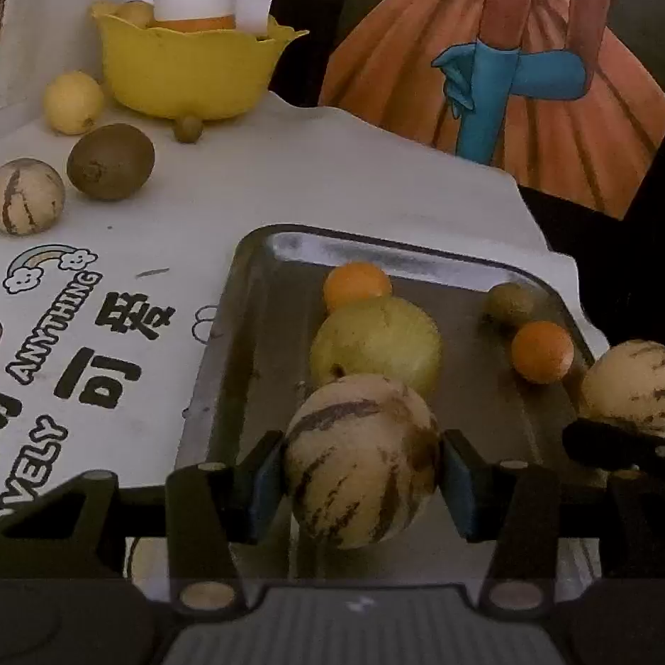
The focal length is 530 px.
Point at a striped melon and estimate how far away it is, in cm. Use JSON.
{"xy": [363, 443], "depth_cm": 13.3}
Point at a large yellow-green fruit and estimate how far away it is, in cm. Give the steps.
Location: (390, 337)
Edges: (314, 338), (441, 348)
Size in the image = sqrt((441 - 314)^2 + (348 - 338)^2) = 127 px
Physical size: about 5.0 cm
Distance = focal length * physical size / size in the image = 530 * 5.0 / 127 = 20.9 cm
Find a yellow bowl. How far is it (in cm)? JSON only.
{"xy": [209, 75], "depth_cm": 41.0}
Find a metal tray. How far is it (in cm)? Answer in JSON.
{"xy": [249, 392], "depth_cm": 22.0}
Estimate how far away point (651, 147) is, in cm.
80.8
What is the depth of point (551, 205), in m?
0.890
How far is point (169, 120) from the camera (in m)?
0.453
